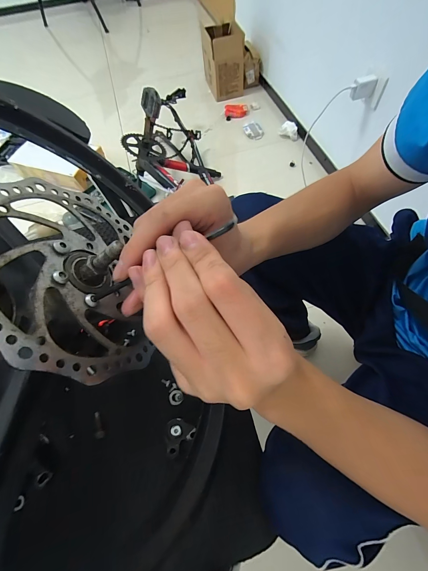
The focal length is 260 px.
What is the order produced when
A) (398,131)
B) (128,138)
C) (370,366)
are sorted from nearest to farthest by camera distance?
(398,131)
(370,366)
(128,138)

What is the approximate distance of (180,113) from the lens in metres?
1.250

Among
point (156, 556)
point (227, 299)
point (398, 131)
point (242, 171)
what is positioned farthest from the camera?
point (242, 171)

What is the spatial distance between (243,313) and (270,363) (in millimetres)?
26

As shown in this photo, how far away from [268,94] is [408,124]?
1.411m

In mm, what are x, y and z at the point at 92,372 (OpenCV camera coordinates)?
(-73, 53, 162)

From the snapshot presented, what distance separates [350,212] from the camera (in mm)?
334

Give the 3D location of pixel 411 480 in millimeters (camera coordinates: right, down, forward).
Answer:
(146, 144, 189)

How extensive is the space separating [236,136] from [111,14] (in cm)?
175.4

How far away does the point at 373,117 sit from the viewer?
0.793 meters

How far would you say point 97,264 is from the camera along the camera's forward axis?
18.4cm

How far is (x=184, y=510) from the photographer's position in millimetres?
213

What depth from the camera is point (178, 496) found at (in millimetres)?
222

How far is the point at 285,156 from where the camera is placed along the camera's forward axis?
3.687ft

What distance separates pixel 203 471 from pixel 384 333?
1.112 ft

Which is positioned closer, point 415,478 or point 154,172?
point 415,478

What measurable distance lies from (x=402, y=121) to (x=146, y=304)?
12.17 inches

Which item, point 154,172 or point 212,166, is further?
point 212,166

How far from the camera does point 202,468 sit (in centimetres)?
24.3

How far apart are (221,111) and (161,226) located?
143.8 cm

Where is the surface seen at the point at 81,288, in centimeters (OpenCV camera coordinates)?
(-9.1, 0.2, 18.6)

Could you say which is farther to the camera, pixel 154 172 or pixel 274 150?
pixel 274 150

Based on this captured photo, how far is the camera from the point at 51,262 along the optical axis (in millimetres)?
176
